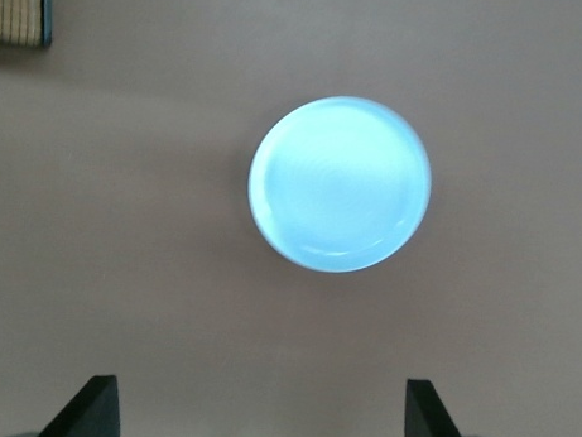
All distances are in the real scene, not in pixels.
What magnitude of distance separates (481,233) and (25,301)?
524mm

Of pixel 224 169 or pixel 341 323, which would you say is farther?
pixel 341 323

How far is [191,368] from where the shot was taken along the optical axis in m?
0.59

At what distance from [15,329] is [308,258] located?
0.36 meters

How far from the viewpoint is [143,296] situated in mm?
564

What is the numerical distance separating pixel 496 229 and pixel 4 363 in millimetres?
598

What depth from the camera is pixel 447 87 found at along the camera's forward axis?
0.49 m

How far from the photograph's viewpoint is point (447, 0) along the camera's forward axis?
1.534ft

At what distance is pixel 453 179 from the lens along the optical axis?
518mm

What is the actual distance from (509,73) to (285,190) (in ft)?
0.84

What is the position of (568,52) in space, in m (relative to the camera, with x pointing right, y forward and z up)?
(0.278, 0.478, 0.166)

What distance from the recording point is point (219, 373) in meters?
0.59

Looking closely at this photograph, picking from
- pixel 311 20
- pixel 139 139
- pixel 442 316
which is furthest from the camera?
pixel 442 316

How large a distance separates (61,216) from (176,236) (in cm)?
12.8

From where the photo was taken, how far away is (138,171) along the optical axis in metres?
0.52

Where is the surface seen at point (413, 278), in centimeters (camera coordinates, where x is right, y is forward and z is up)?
(13.9, 55.1, -6.8)

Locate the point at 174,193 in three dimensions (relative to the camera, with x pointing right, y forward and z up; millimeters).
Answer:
(-125, 530, 27)

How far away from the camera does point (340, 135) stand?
1.660 ft

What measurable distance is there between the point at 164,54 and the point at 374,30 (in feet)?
0.69

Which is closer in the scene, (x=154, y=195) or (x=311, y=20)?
(x=311, y=20)

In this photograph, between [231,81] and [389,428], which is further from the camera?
[389,428]

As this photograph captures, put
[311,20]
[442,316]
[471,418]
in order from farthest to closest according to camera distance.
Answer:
[471,418]
[442,316]
[311,20]

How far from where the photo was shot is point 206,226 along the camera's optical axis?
53.9cm
